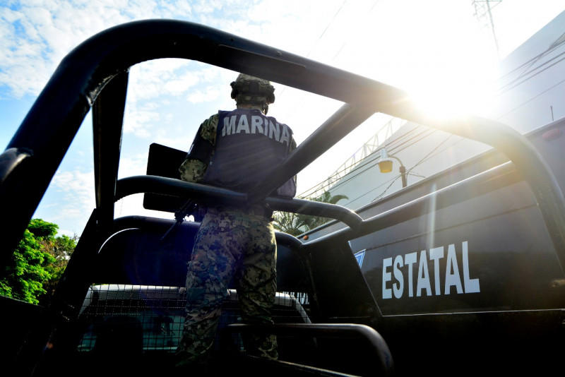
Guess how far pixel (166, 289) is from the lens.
120.5 inches
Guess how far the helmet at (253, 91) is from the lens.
109.3 inches
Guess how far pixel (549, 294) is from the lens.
93.1 inches
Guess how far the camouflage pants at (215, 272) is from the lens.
89.3 inches
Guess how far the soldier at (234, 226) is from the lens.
94.3 inches
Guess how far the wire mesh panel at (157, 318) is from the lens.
115.3 inches
